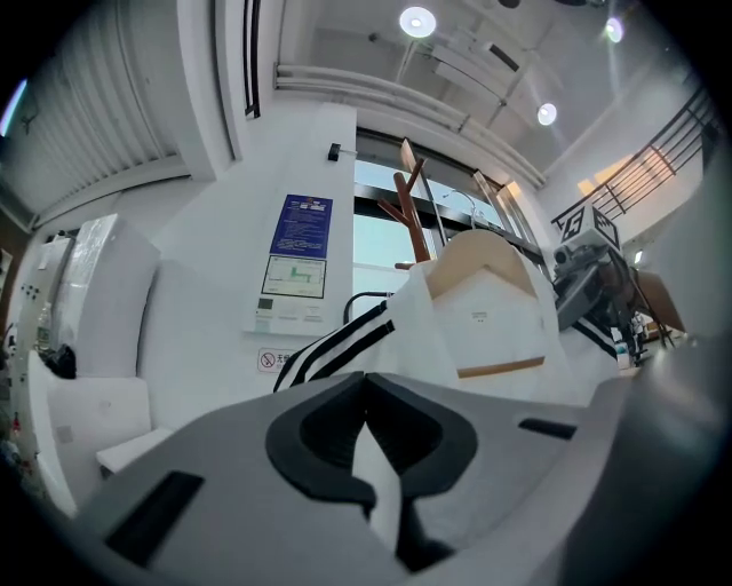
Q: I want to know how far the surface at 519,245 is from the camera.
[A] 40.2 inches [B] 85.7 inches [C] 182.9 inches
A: B
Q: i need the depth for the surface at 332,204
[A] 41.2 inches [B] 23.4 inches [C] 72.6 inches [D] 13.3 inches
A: A
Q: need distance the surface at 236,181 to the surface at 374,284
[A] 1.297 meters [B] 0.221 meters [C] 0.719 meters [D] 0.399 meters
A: A
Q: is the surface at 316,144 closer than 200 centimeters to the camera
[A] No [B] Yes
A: B
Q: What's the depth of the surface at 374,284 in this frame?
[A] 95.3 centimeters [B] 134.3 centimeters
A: B
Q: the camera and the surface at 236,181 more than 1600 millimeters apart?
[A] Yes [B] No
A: B
